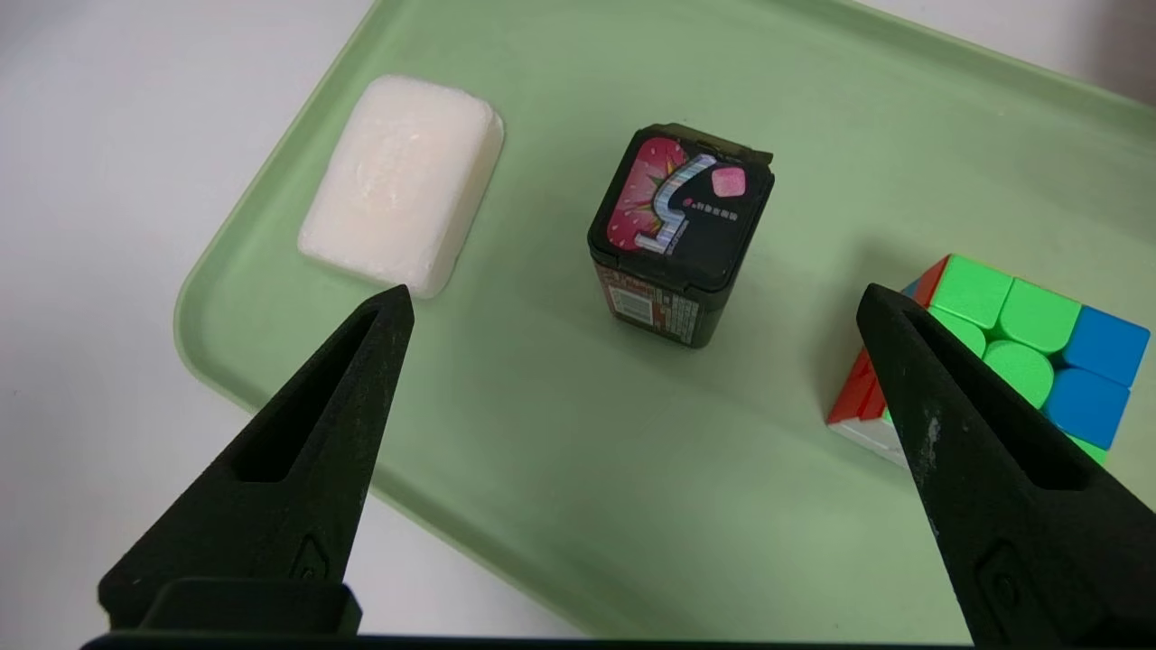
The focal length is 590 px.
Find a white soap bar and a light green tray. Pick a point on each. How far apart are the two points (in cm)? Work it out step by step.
White soap bar: pixel (403, 184), depth ≈ 23.2 cm
Light green tray: pixel (560, 469), depth ≈ 22.7 cm
Difference in the image plane ≈ 12.8 cm
Depth difference = 23.2 - 22.7 = 0.5 cm
Distance = sqrt(difference in the image plane^2 + depth difference^2) = sqrt(12.8^2 + 0.5^2) = 12.8 cm
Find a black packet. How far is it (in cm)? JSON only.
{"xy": [679, 227], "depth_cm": 15.8}
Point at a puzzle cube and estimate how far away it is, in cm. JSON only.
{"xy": [1011, 361], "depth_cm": 16.1}
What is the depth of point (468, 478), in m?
0.23
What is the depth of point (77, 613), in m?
0.24
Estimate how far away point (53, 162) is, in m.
0.29
